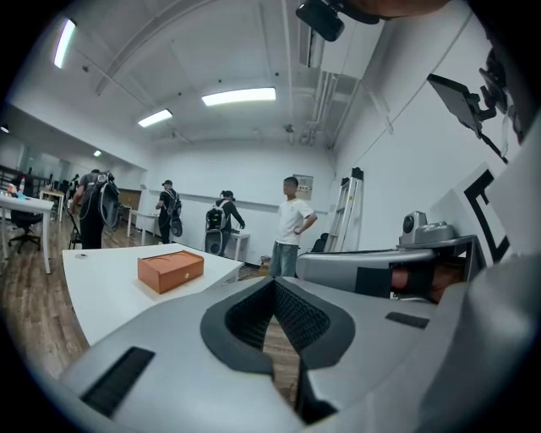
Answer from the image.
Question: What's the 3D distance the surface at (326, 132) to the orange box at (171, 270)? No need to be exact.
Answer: About 10 ft

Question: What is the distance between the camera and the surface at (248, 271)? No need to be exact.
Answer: About 8 ft

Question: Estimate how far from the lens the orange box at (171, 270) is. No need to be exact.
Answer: About 1 ft

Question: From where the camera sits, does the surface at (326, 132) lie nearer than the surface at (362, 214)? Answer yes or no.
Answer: No

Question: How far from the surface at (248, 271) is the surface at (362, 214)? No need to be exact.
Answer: About 7 ft

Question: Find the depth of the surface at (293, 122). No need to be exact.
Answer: About 7 ft

